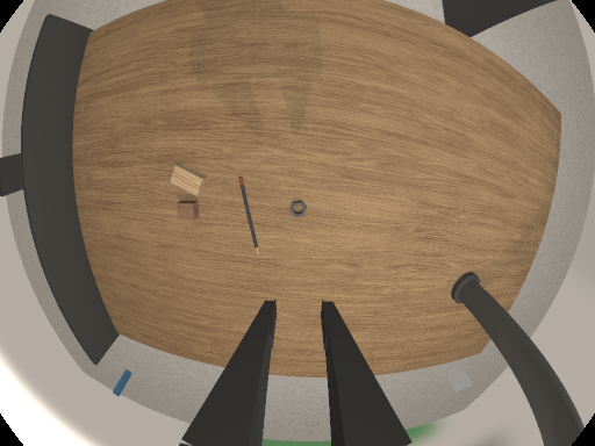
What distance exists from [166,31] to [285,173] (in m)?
0.398

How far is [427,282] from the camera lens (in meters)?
0.440

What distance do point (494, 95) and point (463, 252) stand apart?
0.382 meters

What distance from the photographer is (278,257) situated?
41.7cm

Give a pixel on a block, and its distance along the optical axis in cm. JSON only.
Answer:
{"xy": [187, 209], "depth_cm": 36.3}

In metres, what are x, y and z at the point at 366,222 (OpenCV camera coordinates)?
(0.128, -0.001, 0.393)

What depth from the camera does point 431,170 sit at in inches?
14.07

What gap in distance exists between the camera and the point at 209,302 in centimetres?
45.9

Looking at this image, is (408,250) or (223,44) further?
(408,250)

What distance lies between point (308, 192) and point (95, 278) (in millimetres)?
680

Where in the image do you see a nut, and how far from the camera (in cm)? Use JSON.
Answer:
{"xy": [298, 203], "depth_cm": 36.9}

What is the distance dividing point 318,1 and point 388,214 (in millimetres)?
431

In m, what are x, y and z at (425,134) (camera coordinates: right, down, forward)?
(0.237, -0.164, 0.336)

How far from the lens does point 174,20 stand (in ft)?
0.838

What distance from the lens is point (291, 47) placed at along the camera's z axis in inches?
11.44

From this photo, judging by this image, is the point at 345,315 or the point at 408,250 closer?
the point at 408,250

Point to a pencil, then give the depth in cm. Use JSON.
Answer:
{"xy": [248, 211], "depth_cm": 38.1}

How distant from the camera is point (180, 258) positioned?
1.386ft

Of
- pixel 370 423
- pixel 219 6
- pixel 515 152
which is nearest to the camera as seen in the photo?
pixel 370 423

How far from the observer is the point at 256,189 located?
1.230 feet
